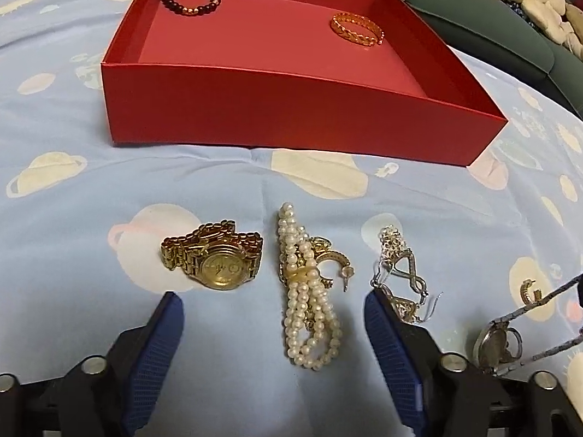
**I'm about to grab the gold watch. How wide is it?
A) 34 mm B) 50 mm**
A) 34 mm

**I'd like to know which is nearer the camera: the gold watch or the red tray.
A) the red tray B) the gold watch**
B) the gold watch

